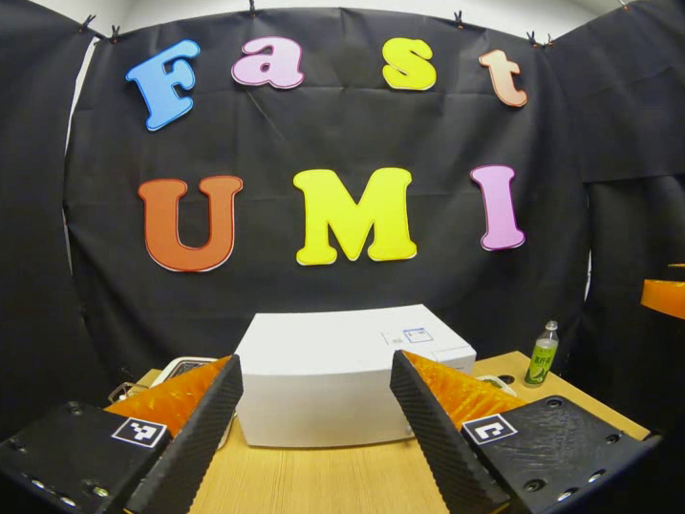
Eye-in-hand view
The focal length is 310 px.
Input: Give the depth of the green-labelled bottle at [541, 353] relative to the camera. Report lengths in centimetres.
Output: 55.1 cm
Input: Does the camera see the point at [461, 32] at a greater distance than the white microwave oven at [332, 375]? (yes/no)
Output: yes
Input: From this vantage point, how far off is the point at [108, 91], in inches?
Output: 23.4 in
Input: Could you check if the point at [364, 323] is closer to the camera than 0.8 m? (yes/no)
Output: yes
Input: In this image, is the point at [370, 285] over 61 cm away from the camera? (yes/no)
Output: yes
